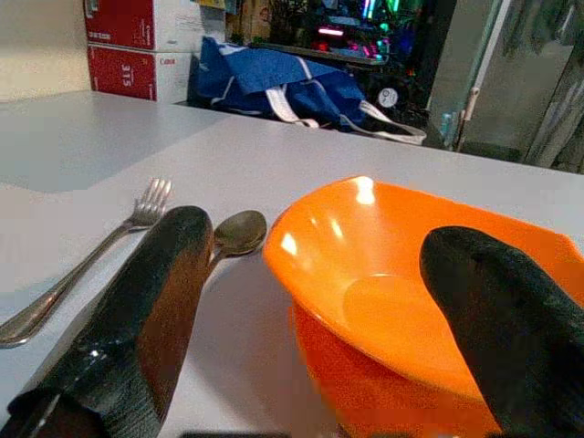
Find the real distance, not the image one, between pixel (57, 304) and pixel (205, 139). In millimeters, please. Spell it out.

Three hundred sixty millimetres.

Can you tell how far pixel (443, 307) is from the camera? In millimeters, please. Spell it out.

Ninety-four millimetres.

Which is the more faraway one, pixel (79, 226) or pixel (79, 299)?

Pixel (79, 226).

Is pixel (375, 47) more remote from the camera than pixel (205, 139)? Yes or no?

Yes.

Depth estimate for pixel (57, 304), please. In millimeters, please. Spell it out.

Two hundred seven millimetres.

